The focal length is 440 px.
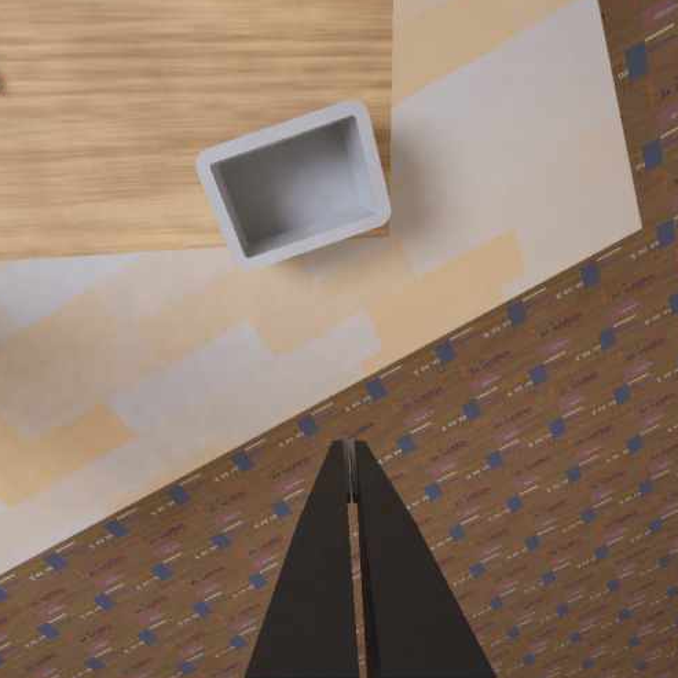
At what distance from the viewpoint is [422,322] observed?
36.8 centimetres

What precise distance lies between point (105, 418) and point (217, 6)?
30.6 cm

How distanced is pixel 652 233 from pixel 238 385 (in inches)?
44.68

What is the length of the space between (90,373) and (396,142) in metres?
0.29

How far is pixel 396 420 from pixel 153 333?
0.90m

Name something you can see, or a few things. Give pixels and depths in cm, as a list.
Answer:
- bin (296,184): 30.9 cm

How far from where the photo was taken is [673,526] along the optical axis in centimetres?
149.6

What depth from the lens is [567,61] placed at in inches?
12.29

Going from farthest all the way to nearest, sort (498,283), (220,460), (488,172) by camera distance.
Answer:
(220,460), (498,283), (488,172)

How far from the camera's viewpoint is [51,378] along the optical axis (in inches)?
13.15

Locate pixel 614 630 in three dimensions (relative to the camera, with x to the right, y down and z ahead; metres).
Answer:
(1.054, 1.121, 1.676)

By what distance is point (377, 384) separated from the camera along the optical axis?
110.6 cm

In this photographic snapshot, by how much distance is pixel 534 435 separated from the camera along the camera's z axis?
4.101 ft

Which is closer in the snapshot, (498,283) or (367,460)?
(367,460)

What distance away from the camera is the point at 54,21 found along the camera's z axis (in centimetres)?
25.6

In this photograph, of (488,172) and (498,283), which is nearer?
(488,172)

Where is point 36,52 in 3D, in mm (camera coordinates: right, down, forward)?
(-182, -171, 260)

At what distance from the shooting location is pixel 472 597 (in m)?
1.48
